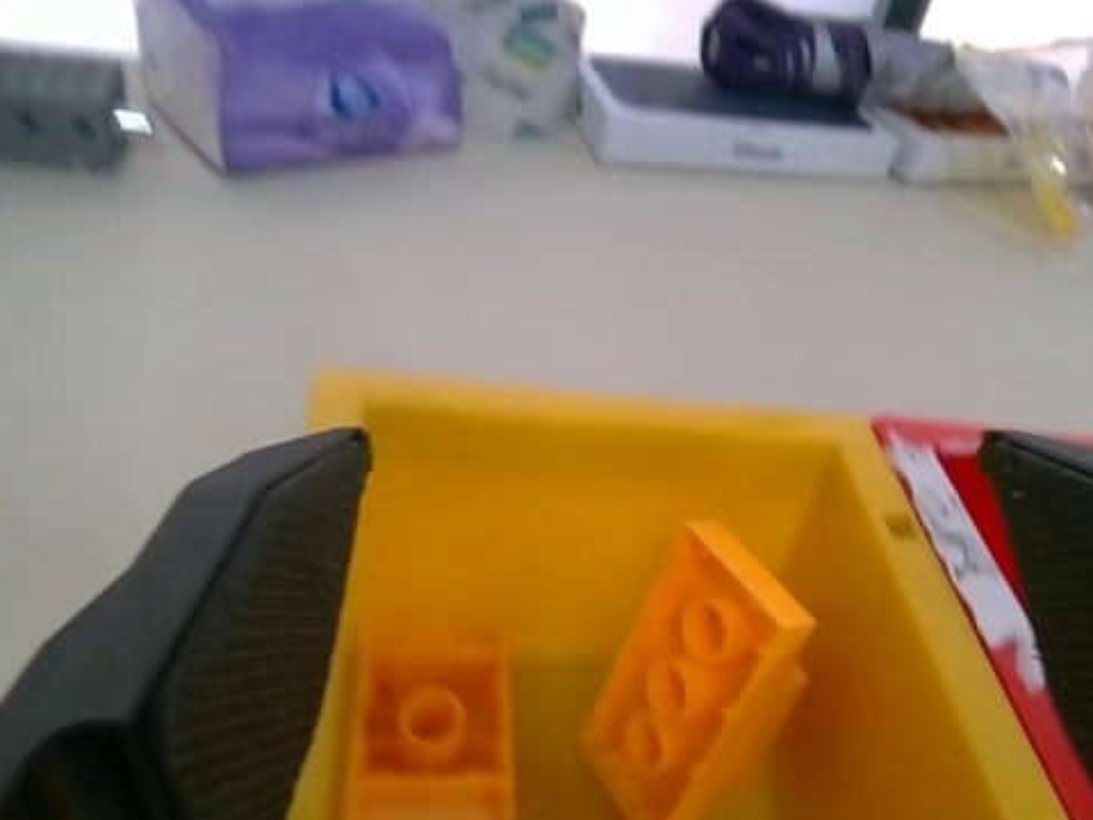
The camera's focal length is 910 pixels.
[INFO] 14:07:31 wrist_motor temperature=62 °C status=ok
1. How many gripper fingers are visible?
Two gripper fingers are visible.
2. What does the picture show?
A gripper's dark fingers are over an open container with toy bricks inside, on a pale surface with various packages in the background.
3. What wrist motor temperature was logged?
The logged wrist motor temperature was 62 °C.
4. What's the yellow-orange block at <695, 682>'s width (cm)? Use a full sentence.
For the yellow-orange block at <695, 682>, the width is 3 cm.
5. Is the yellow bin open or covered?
Open at the top
